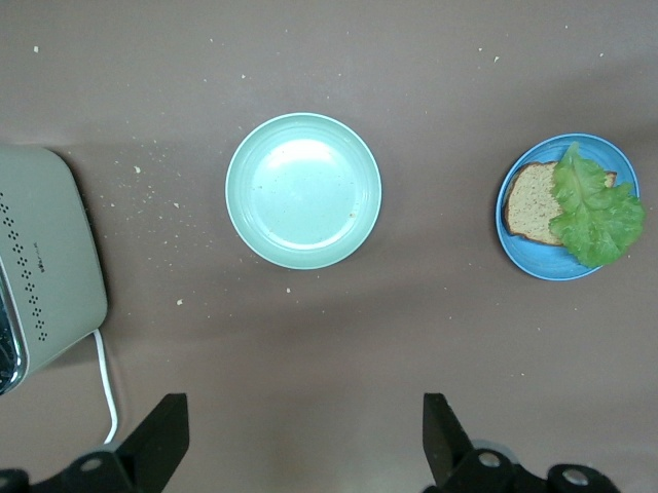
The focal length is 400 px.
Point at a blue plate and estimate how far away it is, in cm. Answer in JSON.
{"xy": [302, 179], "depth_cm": 52.2}
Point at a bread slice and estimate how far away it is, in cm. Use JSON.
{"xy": [531, 205], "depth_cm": 53.0}
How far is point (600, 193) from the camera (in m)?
0.520
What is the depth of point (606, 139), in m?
0.541
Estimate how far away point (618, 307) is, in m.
0.589
